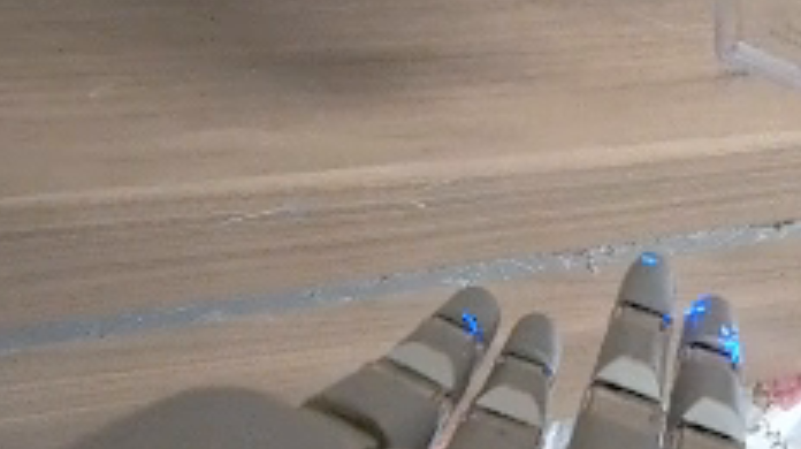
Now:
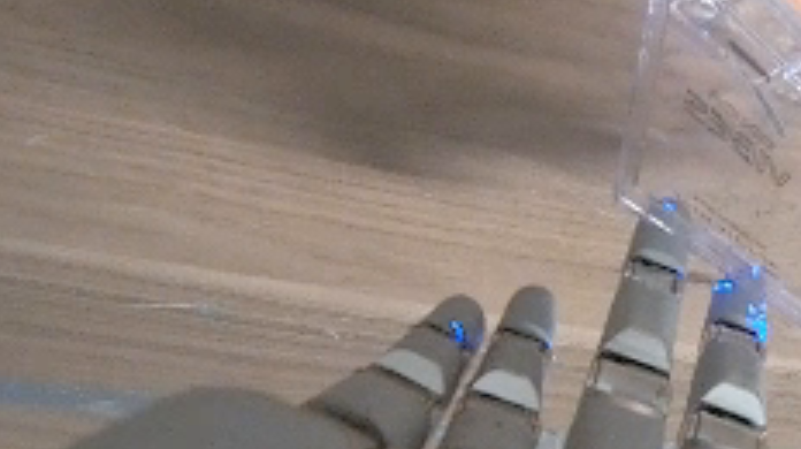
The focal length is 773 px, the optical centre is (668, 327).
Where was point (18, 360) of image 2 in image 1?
[128, 295]
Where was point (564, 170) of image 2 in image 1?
out of view
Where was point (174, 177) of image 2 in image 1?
[240, 95]
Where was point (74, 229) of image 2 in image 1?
[153, 167]
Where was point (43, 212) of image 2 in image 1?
[120, 158]
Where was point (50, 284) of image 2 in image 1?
[142, 223]
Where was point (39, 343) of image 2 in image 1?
[143, 276]
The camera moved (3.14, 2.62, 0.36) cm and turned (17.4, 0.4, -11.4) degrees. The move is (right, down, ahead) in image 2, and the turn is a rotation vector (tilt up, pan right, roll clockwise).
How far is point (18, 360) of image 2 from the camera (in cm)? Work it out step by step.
Same point in image 1: (128, 295)
Lens distortion: small
Without the rotation = (128, 295) rotated by (-17.4, -0.4, 11.4) degrees = (107, 422)
Shift in x = 107 − 18 = 89 px
Pixels from centre = 107 − 668 = -561 px
Depth = (focal length × move right − pixels from centre × move ahead) / shift = (773 × 3.14 − (-561) × 0.36) / 89 = (2427.22 − (-201.96)) / 89 = 2629.18 / 89 = 29.5 cm
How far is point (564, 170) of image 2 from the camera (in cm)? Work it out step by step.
Same point in image 1: out of view, so can't triangulate
Depth by eye ≈ 24.8 cm
